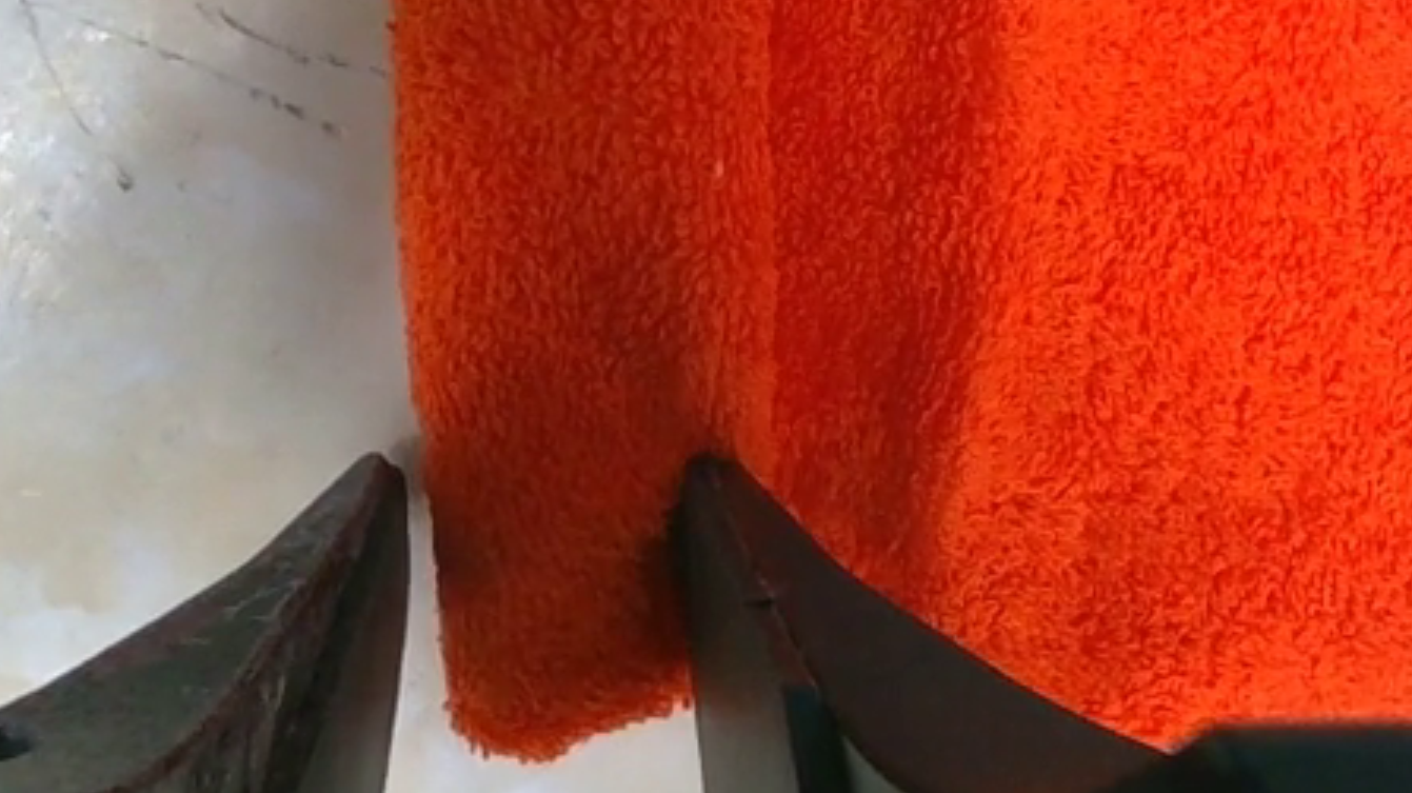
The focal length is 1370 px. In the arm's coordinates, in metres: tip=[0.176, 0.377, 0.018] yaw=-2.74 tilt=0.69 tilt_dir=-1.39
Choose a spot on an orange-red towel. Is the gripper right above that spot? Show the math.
Orange-red towel: at (1167, 108)
Going straight down, the gripper lands at: (549, 478)
Gap right in the picture ≈ 0.063 m
Gap up in the picture ≈ 0.041 m
Picture right, in the arm's axes = (cos(yaw), sin(yaw)) = (cos(-2.74), sin(-2.74)) = (-0.920, -0.391)
Picture up, in the arm's axes = (-sin(yaw), cos(yaw)) = (0.391, -0.920)
Move = gap right * picture right + gap up * picture up = 0.063 * (-0.920, -0.391) + 0.041 * (0.391, -0.920) = (-0.042, -0.062) m
Goal = tip + move = (0.176, 0.377) + (-0.042, -0.062) = (0.134, 0.315) m
Length of the move = sqrt((-0.042)^2 + (-0.062)^2) = 0.075 m
Lined up (within 0.02 m)? 0.075 >= 0.02, so no
